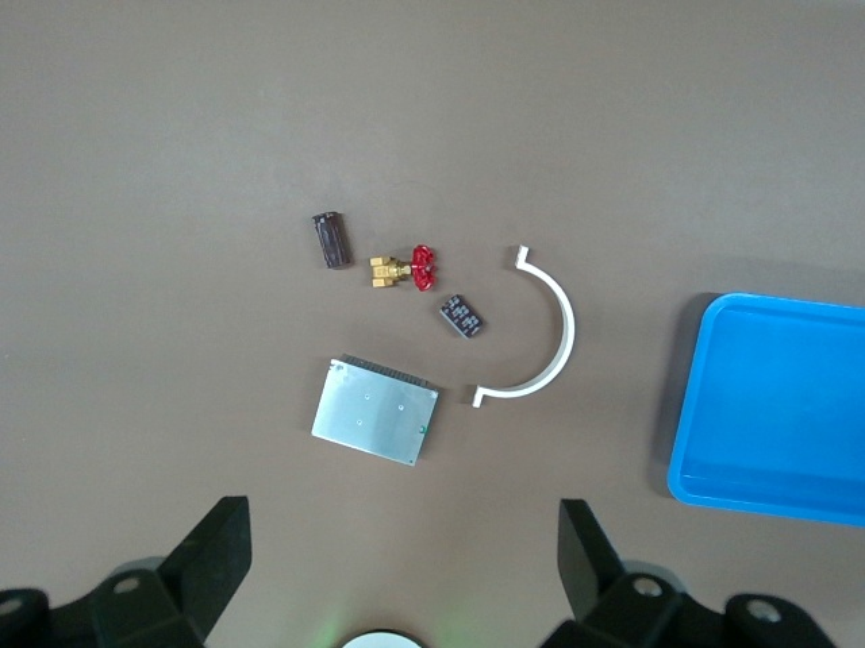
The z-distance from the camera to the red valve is 588 mm.
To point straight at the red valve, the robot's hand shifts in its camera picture up.
